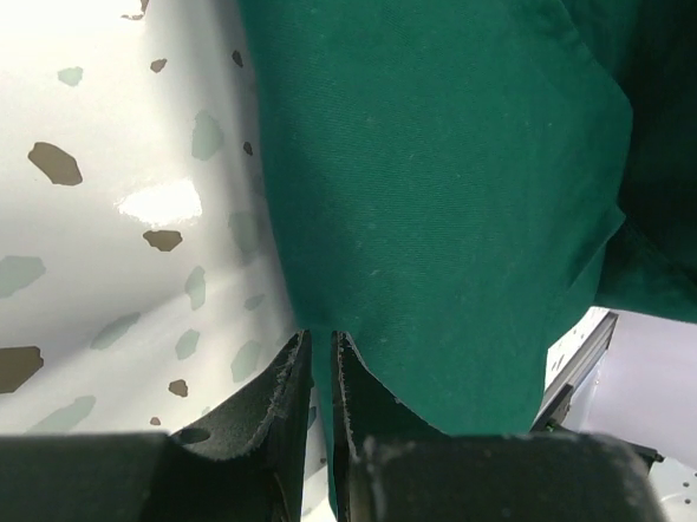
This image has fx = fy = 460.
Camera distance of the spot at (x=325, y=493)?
10.9 inches

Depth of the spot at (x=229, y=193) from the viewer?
6.3 inches

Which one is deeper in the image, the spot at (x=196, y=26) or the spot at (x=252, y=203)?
The spot at (x=252, y=203)

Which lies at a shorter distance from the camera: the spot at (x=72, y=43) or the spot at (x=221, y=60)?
The spot at (x=72, y=43)

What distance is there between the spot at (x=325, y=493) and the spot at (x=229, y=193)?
8.0 inches

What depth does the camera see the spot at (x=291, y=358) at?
4.6 inches

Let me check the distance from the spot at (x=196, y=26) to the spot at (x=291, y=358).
3.9 inches

